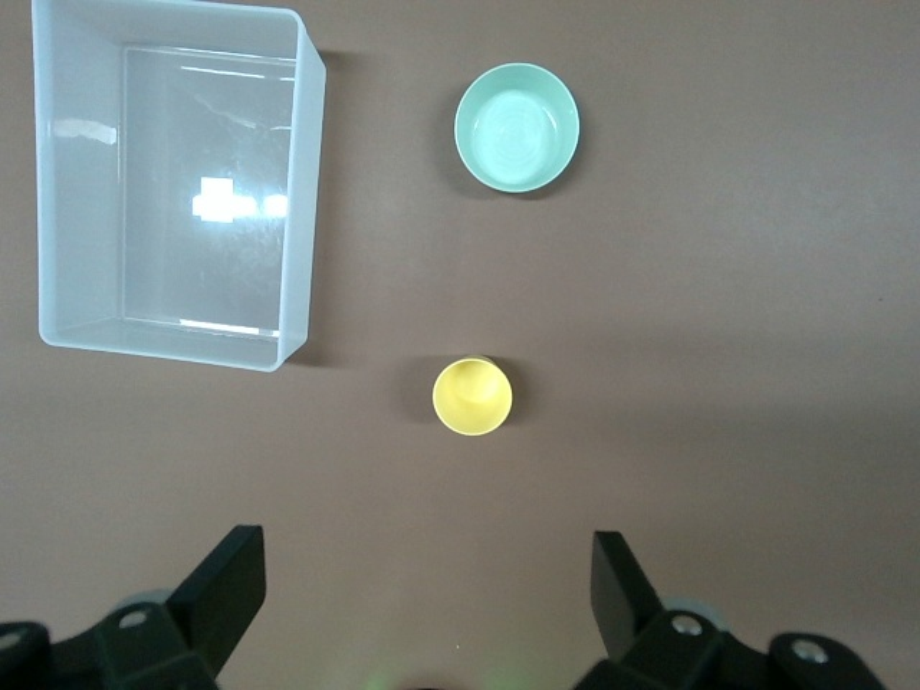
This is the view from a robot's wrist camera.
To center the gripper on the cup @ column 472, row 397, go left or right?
Right
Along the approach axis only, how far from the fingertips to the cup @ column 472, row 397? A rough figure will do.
18 inches
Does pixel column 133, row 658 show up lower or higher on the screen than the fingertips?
Lower
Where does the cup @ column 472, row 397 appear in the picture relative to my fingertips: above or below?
Above
